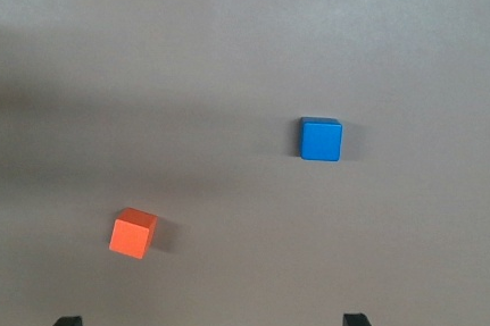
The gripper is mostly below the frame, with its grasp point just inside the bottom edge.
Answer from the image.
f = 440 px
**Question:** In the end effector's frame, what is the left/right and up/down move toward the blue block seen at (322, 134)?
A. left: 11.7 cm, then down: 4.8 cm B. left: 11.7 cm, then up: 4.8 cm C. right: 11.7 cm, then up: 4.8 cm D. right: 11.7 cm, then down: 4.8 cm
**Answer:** C

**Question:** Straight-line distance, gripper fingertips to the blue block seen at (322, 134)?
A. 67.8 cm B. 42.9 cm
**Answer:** B

